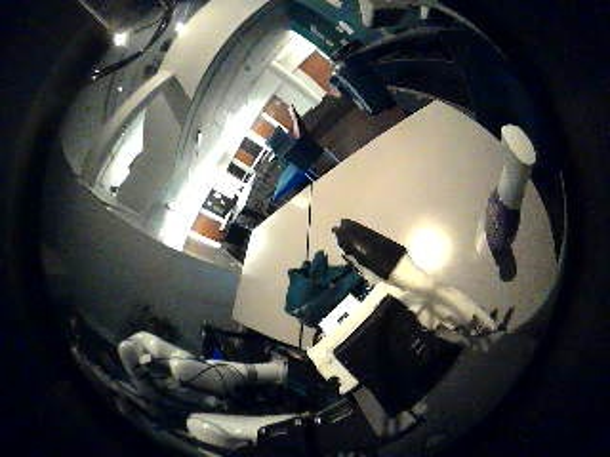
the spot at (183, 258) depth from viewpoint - 1.59 m
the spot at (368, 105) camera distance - 1.82 m
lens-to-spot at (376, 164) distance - 0.52 m
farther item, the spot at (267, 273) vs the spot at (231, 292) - the spot at (231, 292)
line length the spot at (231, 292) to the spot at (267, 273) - 1.62 m
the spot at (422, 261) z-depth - 0.27 m
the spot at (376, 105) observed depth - 1.76 m
